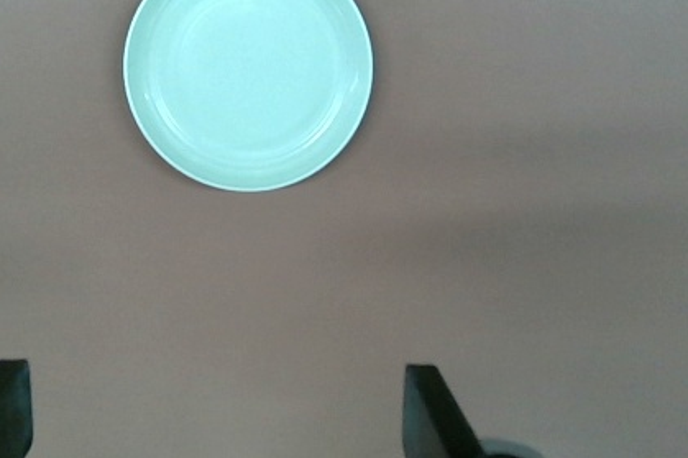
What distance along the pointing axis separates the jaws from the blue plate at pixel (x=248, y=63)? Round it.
0.38 m along the approach axis.
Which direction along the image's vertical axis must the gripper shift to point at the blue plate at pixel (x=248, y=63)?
It has to go up to point at the blue plate at pixel (x=248, y=63).
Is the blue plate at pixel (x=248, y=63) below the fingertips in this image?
No.
